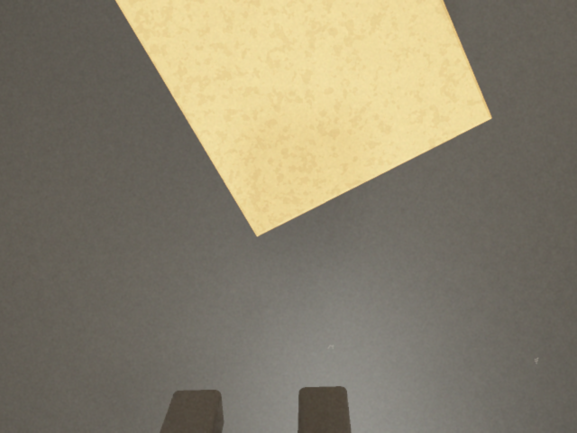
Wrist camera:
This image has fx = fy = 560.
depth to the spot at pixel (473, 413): 24 cm
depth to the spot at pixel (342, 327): 23 cm
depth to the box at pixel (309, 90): 15 cm
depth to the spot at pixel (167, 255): 22 cm
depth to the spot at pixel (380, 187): 21 cm
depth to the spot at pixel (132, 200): 22 cm
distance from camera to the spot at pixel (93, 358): 24 cm
